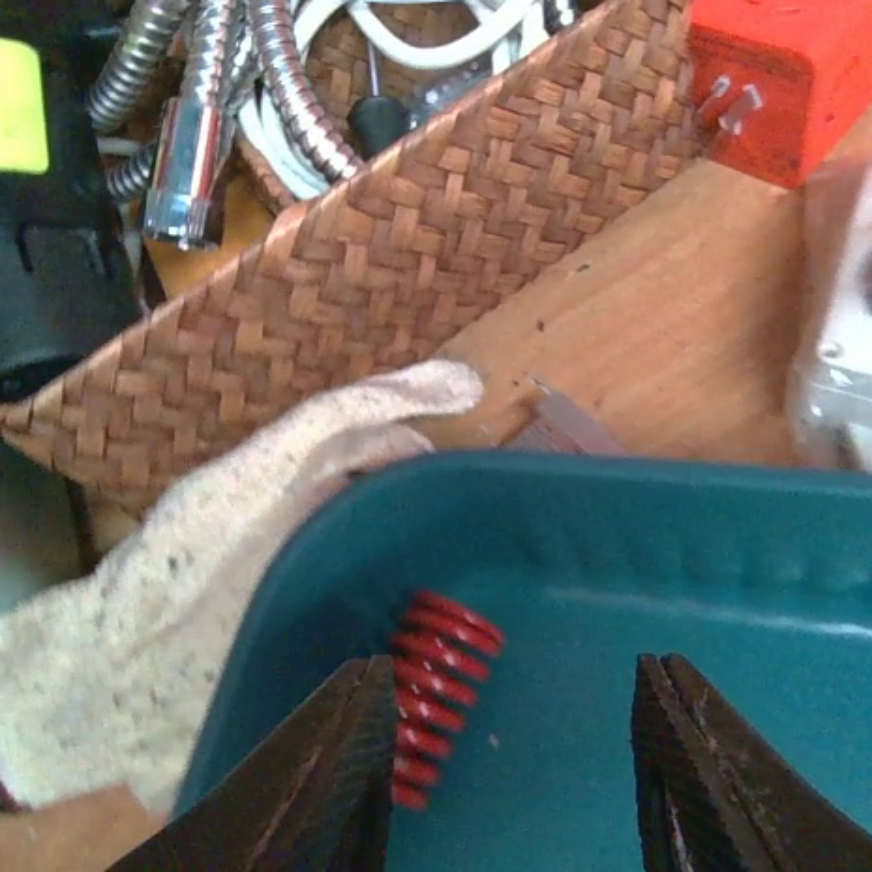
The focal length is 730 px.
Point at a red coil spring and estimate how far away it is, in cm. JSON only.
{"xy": [439, 638], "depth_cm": 20.1}
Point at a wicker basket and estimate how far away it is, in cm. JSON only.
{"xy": [375, 270], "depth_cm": 23.3}
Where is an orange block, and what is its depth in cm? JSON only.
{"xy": [788, 45], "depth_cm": 24.3}
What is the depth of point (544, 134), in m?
0.24
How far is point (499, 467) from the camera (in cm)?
17.9
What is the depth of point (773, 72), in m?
0.25
